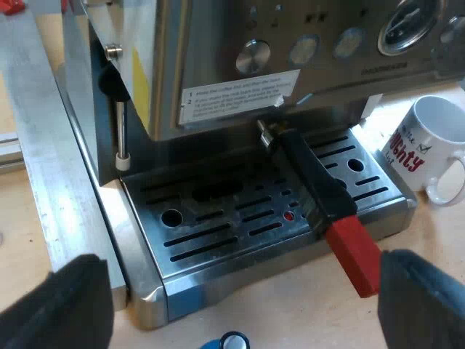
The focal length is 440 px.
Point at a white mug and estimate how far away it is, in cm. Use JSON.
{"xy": [425, 145], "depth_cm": 51.4}
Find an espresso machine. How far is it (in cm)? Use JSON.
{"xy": [168, 89], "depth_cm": 21.1}
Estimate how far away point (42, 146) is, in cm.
43.6
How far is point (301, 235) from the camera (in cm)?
42.8
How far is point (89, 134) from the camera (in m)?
0.407
